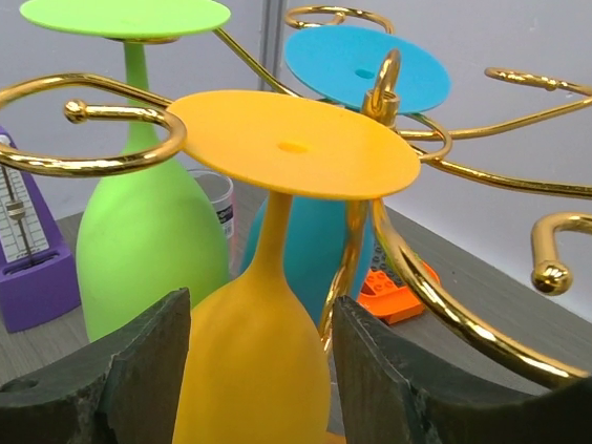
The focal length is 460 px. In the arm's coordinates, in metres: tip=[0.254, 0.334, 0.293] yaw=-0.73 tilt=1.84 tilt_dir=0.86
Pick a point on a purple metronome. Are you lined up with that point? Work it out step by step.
Purple metronome: at (26, 259)
Going straight down, the gripper lands at: (256, 304)
Gap right in the image: about -0.237 m
Gap up in the image: about 0.266 m
Image right, in the arm's axes = (cos(yaw), sin(yaw)) = (cos(-0.73), sin(-0.73)) = (0.745, -0.667)
Image up, in the arm's axes = (-sin(yaw), cos(yaw)) = (0.667, 0.745)
Move = gap right * image right + gap up * image up = -0.237 * (0.745, -0.667) + 0.266 * (0.667, 0.745) = (0.001, 0.356) m
Goal = tip + move = (0.254, 0.334) + (0.001, 0.356) = (0.255, 0.690) m
Length of the move = sqrt(0.001^2 + 0.356^2) = 0.356 m
Lined up (within 0.02 m)? 0.356 >= 0.02, so no
